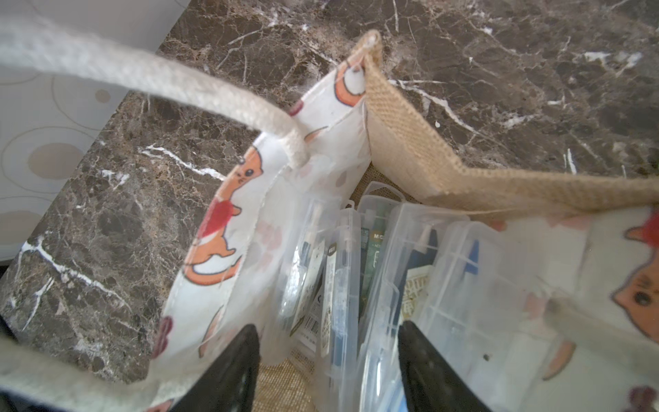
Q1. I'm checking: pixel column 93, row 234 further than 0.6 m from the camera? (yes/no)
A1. No

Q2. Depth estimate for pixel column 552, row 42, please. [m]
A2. That's 0.224 m.

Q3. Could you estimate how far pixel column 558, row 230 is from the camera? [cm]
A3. 10.7 cm or so.

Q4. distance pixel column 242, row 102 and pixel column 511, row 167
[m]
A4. Straight line: 0.244 m.

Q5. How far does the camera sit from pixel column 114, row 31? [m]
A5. Close to 0.316 m.

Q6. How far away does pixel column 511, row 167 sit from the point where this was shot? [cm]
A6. Approximately 21.6 cm.

